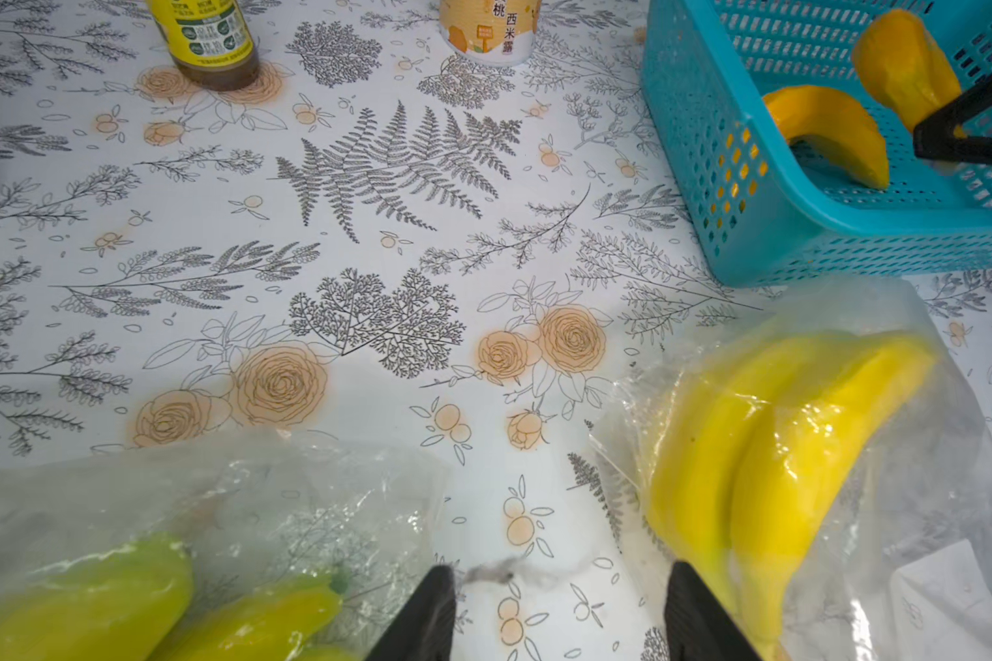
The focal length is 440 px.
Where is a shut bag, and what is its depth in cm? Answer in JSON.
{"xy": [300, 487], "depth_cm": 19.0}
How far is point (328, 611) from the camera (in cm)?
14.6
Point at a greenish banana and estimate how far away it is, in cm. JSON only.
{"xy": [57, 623], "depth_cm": 10.4}
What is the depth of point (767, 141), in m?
0.20
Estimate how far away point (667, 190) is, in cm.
32.2
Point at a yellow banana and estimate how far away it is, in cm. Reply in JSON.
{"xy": [801, 434], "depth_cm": 15.8}
